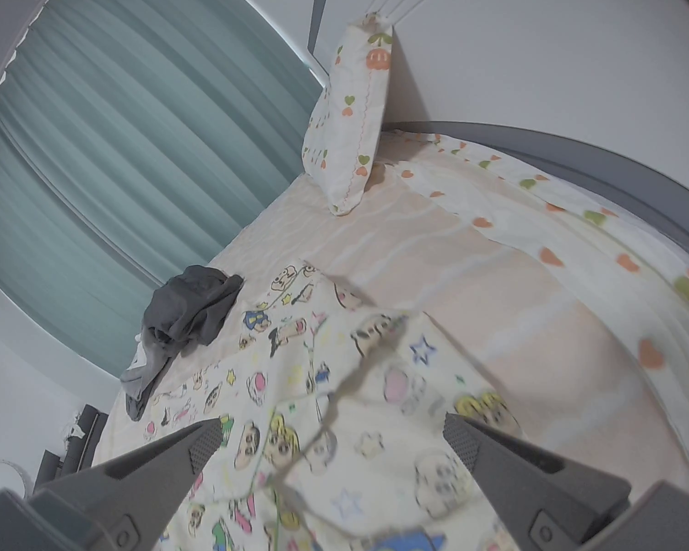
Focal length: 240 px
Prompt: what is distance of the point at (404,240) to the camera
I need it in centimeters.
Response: Roughly 29.4 cm.

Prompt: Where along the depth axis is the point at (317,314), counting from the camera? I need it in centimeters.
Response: It's 25.6 cm away.

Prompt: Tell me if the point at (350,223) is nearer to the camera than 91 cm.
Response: Yep.

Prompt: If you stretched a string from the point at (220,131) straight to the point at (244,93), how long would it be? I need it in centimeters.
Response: roughly 25.6 cm

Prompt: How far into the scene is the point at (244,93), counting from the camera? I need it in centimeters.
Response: The point at (244,93) sits about 109.4 cm away.

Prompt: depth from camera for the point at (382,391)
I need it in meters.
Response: Maybe 0.174 m.

